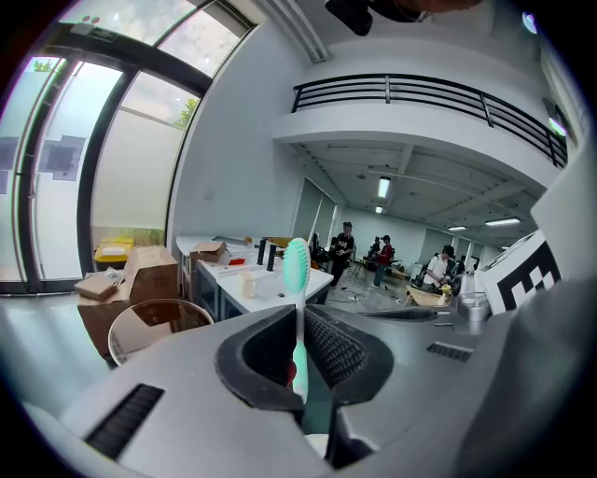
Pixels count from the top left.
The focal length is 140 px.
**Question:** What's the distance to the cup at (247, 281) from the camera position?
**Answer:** Estimated at 0.56 m.

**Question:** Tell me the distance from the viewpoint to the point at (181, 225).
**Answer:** I'd estimate 1.29 m.

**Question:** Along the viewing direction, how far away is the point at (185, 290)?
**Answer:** Maybe 1.36 m.

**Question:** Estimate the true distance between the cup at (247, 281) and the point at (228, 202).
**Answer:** Looks like 1.54 m.

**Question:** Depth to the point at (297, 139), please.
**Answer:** It's about 2.01 m away.

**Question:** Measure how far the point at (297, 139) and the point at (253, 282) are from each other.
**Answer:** I get 2.29 m.

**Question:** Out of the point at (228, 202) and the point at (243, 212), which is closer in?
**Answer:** The point at (228, 202) is closer to the camera.

